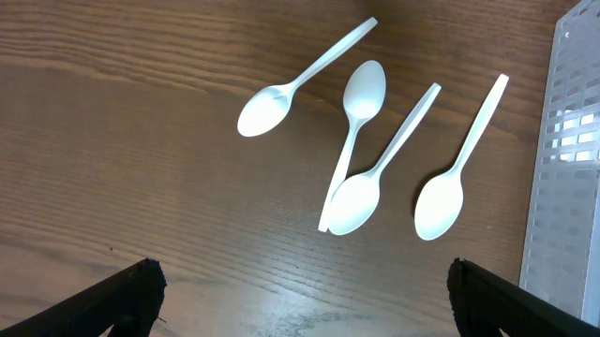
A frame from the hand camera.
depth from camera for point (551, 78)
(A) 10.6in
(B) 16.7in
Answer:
A
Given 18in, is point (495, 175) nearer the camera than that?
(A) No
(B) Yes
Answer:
B
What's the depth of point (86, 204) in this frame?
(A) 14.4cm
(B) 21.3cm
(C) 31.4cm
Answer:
C
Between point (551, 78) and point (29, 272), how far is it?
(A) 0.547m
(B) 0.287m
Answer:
A
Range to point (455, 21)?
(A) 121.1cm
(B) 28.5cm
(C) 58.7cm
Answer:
B
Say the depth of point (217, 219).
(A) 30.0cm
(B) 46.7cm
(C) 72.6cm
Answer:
A
